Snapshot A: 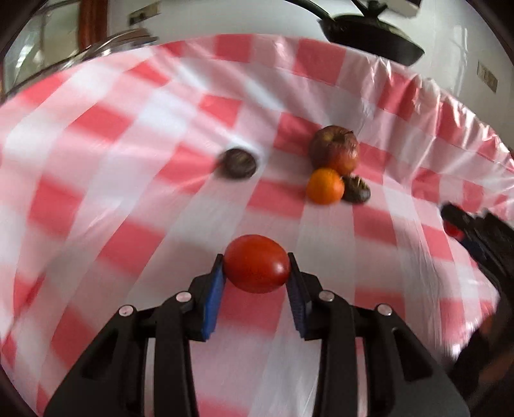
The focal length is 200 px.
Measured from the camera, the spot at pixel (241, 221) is 0.183 m away.
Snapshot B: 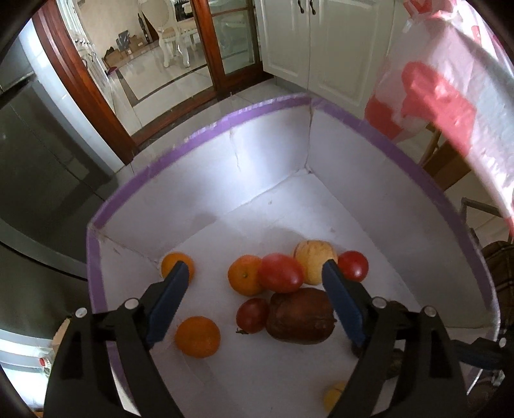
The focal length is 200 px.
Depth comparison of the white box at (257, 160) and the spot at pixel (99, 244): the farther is the white box at (257, 160).
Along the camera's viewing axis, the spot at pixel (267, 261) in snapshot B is 0.163 m out.
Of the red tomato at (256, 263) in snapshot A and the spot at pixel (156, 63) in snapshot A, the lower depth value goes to the red tomato at (256, 263) in snapshot A.
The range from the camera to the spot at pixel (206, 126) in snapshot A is 0.208 m.
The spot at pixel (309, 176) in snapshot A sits 0.238 m from the camera.
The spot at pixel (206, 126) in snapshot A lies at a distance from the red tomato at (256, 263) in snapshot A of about 0.174 m.
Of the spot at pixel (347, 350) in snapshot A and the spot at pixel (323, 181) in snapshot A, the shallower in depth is the spot at pixel (347, 350) in snapshot A.
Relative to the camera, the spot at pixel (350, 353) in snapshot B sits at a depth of 0.153 m.
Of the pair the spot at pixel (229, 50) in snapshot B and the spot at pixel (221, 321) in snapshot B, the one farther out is the spot at pixel (229, 50) in snapshot B.
